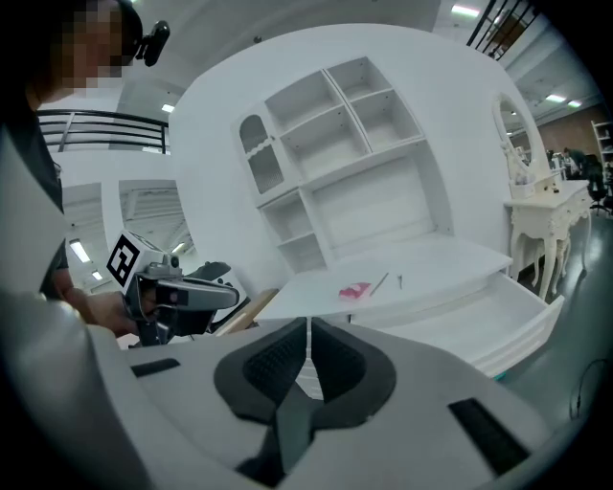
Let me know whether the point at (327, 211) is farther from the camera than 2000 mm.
no

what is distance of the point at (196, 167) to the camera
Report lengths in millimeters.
1287

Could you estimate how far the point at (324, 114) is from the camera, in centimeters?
61.1

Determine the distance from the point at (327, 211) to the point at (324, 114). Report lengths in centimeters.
59.5

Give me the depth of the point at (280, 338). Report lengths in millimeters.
75

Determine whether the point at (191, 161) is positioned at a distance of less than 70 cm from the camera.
no

